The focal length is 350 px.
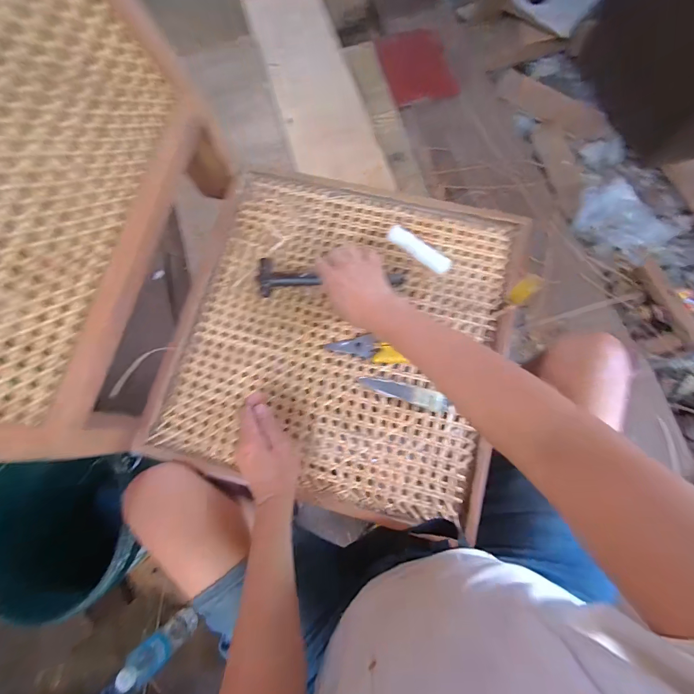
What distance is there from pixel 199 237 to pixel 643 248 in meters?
1.440

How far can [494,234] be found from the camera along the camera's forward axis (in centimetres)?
53.8

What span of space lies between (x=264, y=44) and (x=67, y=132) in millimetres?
1580

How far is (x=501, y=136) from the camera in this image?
1129 millimetres

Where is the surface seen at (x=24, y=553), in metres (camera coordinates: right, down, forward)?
(-0.731, 0.467, 0.797)

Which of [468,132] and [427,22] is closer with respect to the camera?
[468,132]

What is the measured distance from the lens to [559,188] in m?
1.260

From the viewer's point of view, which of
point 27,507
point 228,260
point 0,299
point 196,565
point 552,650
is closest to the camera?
point 552,650

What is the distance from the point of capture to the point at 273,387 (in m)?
0.506

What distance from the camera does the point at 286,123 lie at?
1185 millimetres

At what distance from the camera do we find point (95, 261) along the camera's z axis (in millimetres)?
381

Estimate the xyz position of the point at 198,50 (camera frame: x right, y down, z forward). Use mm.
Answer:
(-527, -1051, 1249)

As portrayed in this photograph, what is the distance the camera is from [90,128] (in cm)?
35.3

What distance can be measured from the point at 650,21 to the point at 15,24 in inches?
69.42

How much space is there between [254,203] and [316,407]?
1.147 feet

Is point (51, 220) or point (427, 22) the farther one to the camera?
point (427, 22)

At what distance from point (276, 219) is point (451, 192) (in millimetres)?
758

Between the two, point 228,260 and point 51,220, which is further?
point 228,260

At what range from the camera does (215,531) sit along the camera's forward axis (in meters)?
0.481

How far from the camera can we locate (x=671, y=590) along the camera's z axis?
0.663 feet

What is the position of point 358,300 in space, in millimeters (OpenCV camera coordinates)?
(14, -59, 449)

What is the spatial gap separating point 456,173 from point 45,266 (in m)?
1.108

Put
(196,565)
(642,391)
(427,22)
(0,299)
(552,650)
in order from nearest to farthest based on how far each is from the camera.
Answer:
1. (552,650)
2. (0,299)
3. (196,565)
4. (642,391)
5. (427,22)
